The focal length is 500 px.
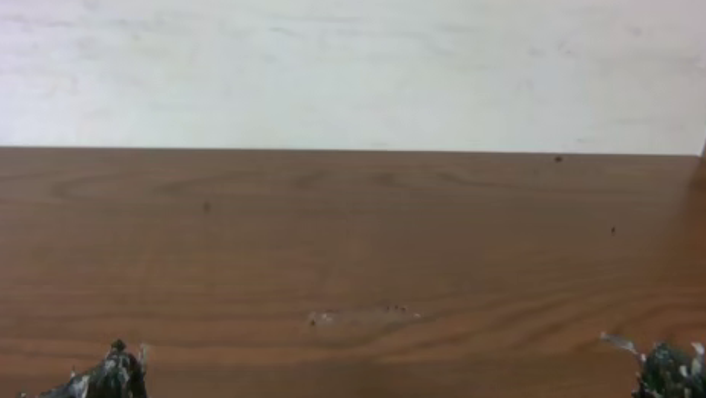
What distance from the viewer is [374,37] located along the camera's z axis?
0.56 metres

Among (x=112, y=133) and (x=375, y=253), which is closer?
(x=375, y=253)

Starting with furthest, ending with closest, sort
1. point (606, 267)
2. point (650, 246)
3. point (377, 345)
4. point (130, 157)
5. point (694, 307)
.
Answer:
point (130, 157) → point (650, 246) → point (606, 267) → point (694, 307) → point (377, 345)

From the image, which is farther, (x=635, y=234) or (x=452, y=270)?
(x=635, y=234)

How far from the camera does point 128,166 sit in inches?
21.85

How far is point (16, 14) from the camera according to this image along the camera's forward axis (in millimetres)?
527

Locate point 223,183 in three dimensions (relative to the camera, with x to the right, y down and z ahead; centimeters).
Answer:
(-13.6, -1.6, 53.2)

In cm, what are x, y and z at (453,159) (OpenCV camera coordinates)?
(12.6, -4.9, 61.1)

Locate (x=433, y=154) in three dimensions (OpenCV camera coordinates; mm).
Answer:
(103, -56, 622)

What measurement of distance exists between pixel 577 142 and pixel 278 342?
48.9cm

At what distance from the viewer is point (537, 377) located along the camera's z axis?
0.31m

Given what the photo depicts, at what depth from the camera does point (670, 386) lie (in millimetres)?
77

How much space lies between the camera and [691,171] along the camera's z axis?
2.033 feet

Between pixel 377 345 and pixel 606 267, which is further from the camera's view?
pixel 606 267

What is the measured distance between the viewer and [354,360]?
32.2cm

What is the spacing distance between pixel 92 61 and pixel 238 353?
1.293 ft

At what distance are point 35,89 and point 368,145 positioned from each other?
1.224 ft

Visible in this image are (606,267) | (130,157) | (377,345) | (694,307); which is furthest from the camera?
(130,157)

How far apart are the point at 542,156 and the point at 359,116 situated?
245 millimetres

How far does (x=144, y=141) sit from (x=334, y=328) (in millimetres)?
375

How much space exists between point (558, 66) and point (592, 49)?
0.04 metres

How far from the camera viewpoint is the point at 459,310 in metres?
0.37

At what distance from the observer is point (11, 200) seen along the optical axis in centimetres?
48.4
